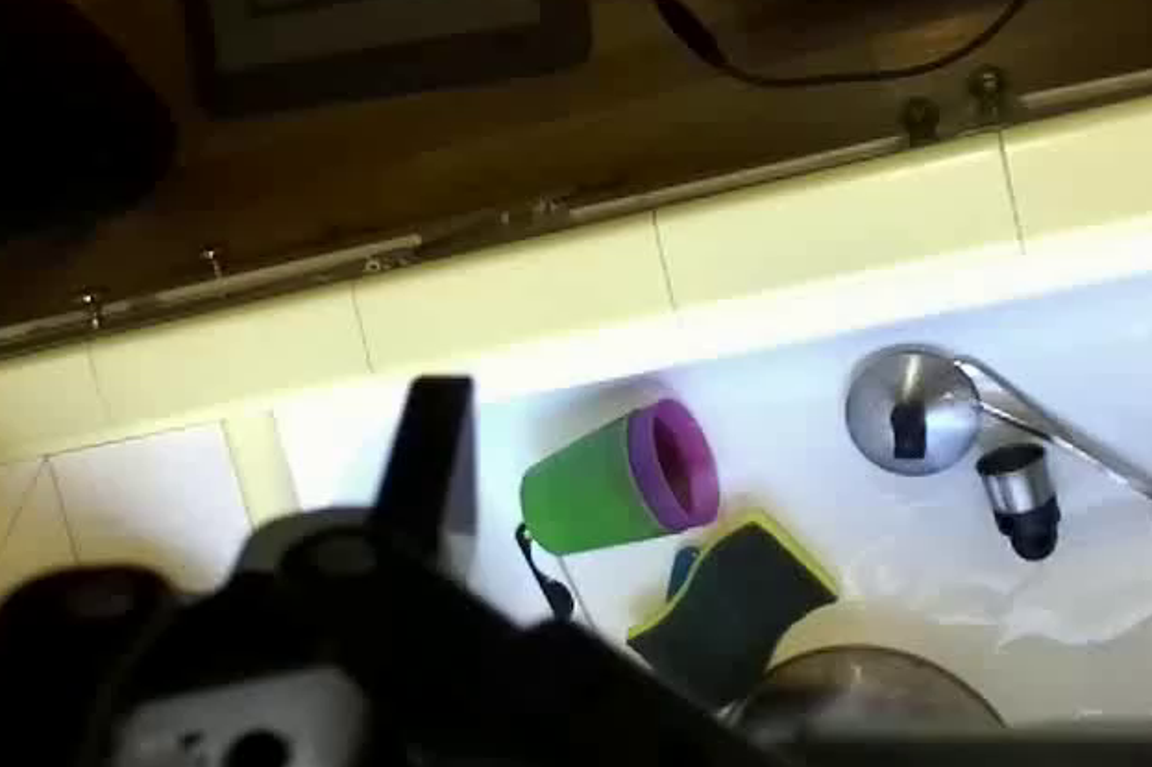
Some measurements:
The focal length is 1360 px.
Q1. How wide should I open the fingers to get around the green-purple cup at column 624, row 479?
A1. 67mm.

Q2. Tell me how far into the scene the sponge at column 733, row 610 sits, measured from the camera.
A2. 810mm.

Q3. How long is the green-purple cup at column 624, row 479 from one end to the other?
A3. 119mm.

